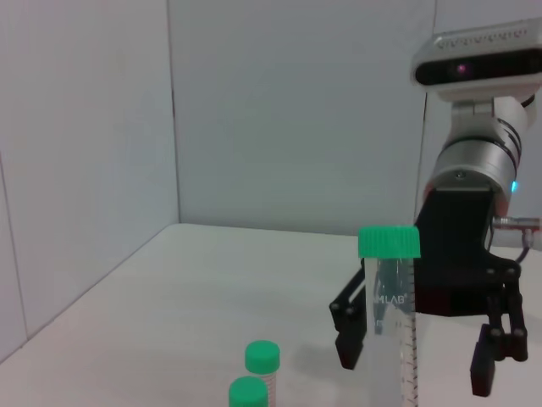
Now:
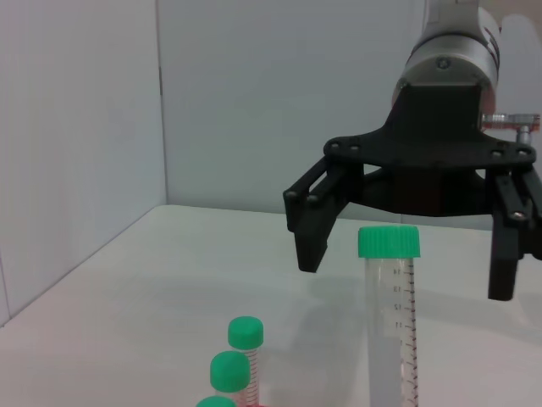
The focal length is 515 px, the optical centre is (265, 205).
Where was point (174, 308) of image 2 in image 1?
[188, 328]
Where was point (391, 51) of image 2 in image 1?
[399, 70]
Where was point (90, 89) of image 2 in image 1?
[105, 112]
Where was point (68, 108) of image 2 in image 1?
[84, 132]
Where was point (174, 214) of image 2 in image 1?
[186, 233]
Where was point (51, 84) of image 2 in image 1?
[68, 109]
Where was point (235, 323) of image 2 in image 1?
[251, 348]
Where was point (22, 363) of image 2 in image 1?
[41, 384]
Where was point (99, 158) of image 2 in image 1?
[113, 179]
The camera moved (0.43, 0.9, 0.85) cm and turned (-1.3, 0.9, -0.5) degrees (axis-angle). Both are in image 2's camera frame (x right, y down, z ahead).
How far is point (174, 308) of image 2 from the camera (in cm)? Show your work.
In image 1: (188, 328)
Lens distortion: small
Corrected for the turn = (188, 328) rotated by (1.3, -0.9, 0.5) degrees = (179, 315)
Parallax in y = 315 - 308 = 7 px, too small to triangulate
Depth by eye ≈ 55.0 cm
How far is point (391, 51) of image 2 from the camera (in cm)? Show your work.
In image 1: (399, 70)
Lens distortion: small
Corrected for the turn = (399, 70) rotated by (1.3, -0.9, 0.5) degrees = (392, 59)
Parallax in y = 59 - 51 = 8 px, too small to triangulate
Depth by eye ≈ 72.9 cm
